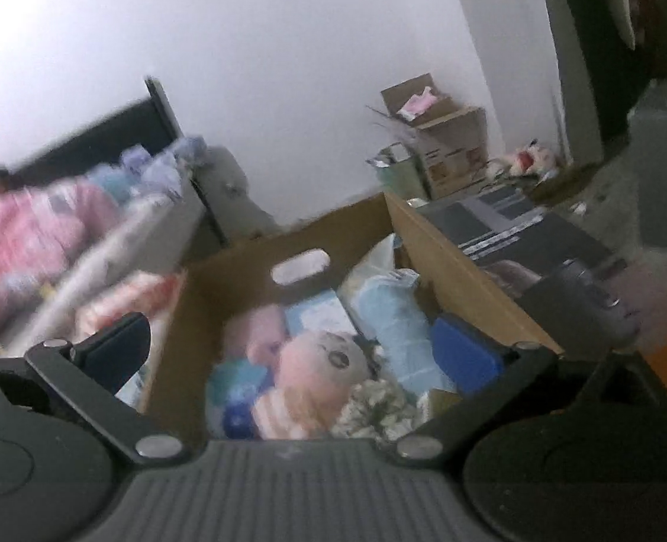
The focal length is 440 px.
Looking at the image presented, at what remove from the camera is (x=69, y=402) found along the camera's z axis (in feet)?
0.209

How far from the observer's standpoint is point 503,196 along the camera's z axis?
0.769 meters

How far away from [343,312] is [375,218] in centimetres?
13.4

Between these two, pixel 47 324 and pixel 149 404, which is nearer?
pixel 149 404

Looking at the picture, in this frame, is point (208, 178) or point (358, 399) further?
point (208, 178)

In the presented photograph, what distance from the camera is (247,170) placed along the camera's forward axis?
211.5cm

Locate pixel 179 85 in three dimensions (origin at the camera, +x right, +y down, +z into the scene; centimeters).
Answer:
(-73.8, -88.9, 190.8)

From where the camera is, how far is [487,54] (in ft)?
4.651

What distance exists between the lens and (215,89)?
1.932 m

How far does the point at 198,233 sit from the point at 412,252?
159.6 centimetres

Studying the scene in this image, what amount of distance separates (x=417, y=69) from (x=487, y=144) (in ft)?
1.809

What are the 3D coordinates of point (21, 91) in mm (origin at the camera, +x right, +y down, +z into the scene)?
(-1699, -946, 1826)

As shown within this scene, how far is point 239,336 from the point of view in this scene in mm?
508

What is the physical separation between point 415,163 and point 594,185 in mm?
773

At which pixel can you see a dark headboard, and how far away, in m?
[105, 143], 1.926 m

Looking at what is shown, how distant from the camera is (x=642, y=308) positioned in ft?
1.357

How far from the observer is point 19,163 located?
200.1 centimetres

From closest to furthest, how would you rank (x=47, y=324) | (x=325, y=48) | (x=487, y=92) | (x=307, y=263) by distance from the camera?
(x=307, y=263), (x=47, y=324), (x=487, y=92), (x=325, y=48)
